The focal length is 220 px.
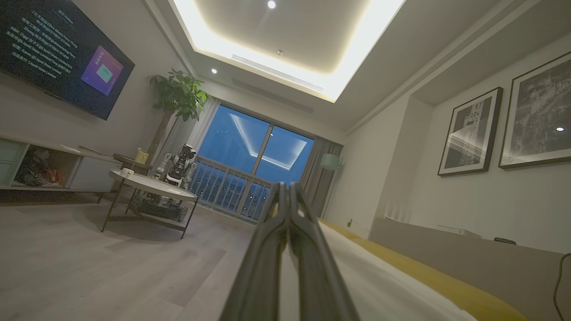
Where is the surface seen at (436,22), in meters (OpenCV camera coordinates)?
(1.251, -1.075, 1.720)

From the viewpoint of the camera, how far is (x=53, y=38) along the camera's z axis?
1.461 metres

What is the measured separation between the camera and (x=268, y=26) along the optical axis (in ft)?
7.760

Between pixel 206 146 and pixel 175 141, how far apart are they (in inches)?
19.62

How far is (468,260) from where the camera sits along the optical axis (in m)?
0.943

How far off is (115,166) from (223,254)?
141.5cm

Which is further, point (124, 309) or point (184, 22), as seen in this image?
point (184, 22)

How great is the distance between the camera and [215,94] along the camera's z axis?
3677 millimetres

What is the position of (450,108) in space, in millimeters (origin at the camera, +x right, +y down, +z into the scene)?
(1468, -402, 1876)

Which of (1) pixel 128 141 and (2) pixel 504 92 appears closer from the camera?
(2) pixel 504 92

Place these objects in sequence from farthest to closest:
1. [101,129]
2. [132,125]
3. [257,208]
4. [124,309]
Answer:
1. [257,208]
2. [132,125]
3. [101,129]
4. [124,309]

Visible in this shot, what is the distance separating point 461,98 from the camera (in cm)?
183.3

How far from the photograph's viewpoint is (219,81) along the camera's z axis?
12.357 ft

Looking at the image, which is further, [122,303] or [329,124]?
[329,124]

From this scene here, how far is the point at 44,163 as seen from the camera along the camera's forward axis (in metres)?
1.686

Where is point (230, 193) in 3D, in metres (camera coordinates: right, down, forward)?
(-0.855, 0.637, 3.553)

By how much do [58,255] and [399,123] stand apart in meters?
2.738

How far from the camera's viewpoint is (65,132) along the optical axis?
1840 millimetres

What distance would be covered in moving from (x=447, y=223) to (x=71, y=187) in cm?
288.2

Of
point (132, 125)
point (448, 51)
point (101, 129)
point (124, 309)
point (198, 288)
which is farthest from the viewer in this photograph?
point (132, 125)

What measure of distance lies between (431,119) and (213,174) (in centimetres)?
309.5

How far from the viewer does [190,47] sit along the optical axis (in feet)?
10.026

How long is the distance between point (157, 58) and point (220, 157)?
66.88 inches
